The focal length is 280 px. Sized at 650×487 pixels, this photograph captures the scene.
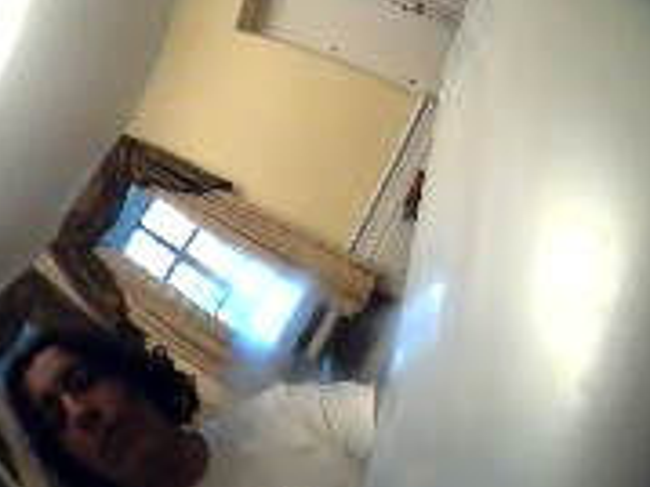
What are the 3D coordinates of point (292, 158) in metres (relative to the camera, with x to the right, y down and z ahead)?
(-0.277, -0.729, 2.317)

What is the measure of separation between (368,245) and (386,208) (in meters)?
0.338

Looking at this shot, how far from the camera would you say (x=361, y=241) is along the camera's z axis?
2354mm

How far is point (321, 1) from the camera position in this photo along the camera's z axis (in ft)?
6.252

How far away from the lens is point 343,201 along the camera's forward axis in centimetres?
231.5

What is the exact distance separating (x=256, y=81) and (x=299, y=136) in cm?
67.7

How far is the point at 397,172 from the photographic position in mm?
2198

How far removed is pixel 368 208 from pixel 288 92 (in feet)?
4.032

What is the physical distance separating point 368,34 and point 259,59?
100.4 centimetres

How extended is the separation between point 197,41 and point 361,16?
163.4cm

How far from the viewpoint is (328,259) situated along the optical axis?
2.243m

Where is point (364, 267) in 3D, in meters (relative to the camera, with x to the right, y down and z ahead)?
(0.324, 0.194, 2.280)

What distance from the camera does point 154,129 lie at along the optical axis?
2469 millimetres

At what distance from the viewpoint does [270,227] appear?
7.508 feet

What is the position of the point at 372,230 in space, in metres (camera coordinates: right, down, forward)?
(0.393, -0.102, 2.323)

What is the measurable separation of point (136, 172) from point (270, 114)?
1444 millimetres

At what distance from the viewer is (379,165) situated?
7.282ft

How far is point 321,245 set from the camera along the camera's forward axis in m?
2.283
